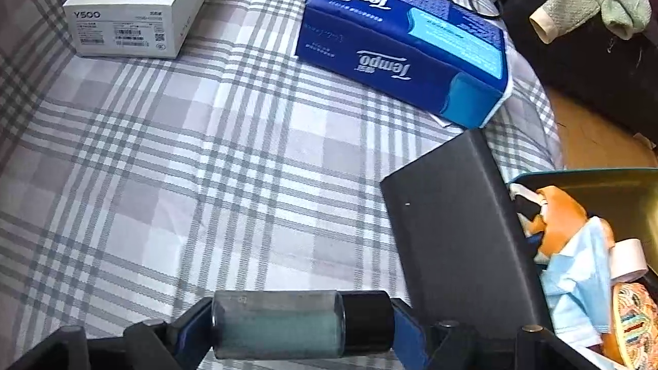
I'm trying to figure out if the plaid bedspread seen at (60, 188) or the black cap seen at (368, 318) is closer to the camera. Which? Answer in a sentence.
Depth-wise, of the plaid bedspread and the black cap seen at (368, 318), the nearer is the black cap.
Not the length, the width: how wide is the black cap seen at (368, 318)? Answer in a sentence.
To fit around the black cap seen at (368, 318), the fingers should spread 0.018 m.
